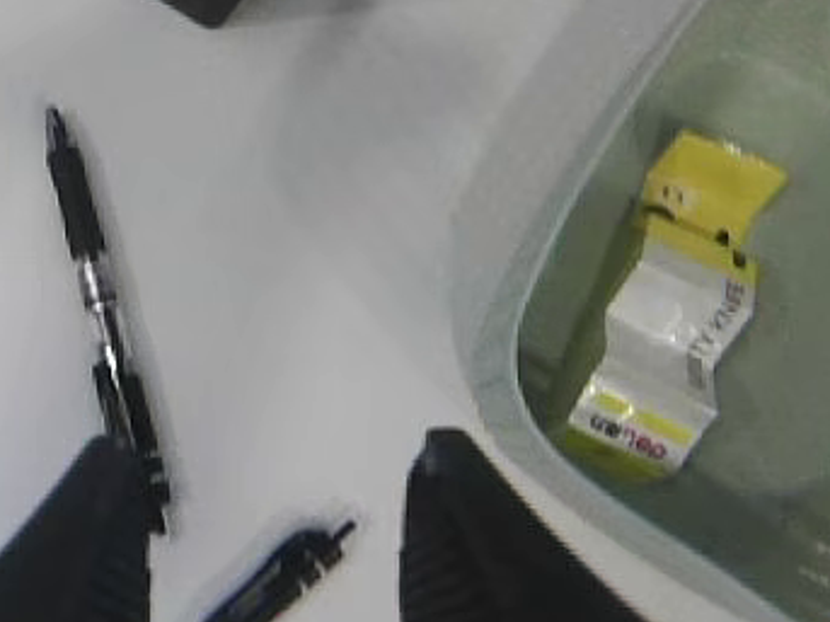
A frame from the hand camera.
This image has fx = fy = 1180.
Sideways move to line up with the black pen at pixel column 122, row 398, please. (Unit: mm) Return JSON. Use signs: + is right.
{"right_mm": -43}
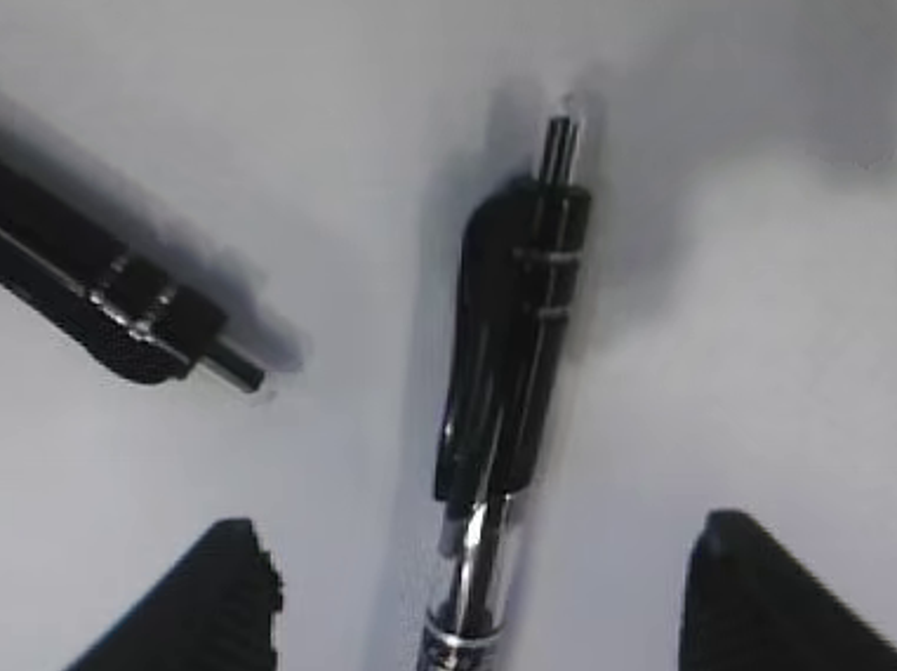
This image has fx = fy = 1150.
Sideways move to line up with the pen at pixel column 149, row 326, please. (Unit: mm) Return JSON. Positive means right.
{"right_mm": -43}
